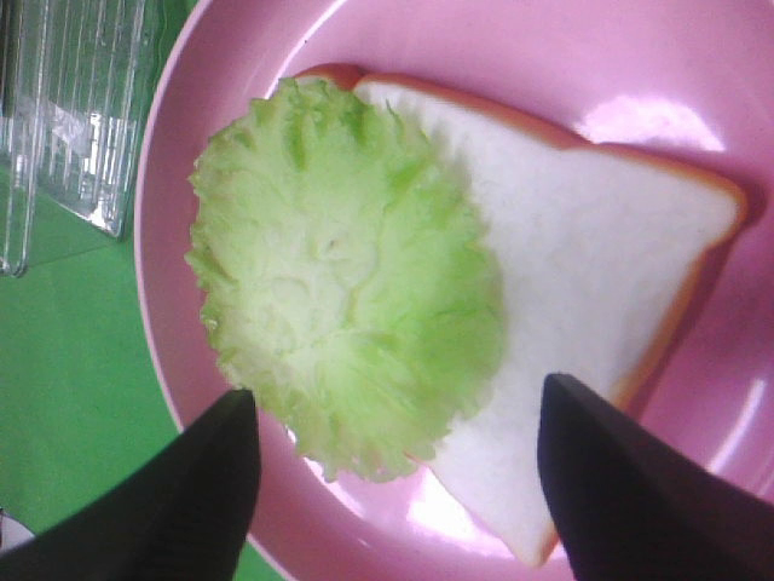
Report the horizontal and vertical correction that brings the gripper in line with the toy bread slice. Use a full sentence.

To point right at the toy bread slice, I need to shift 0.047 m right and 0.032 m up.

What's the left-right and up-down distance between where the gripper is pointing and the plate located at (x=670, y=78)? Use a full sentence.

Pointing the fingers straight at the plate located at (x=670, y=78) calls for a shift of 0.067 m right and 0.063 m up.

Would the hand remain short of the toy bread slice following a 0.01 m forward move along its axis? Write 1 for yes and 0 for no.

1

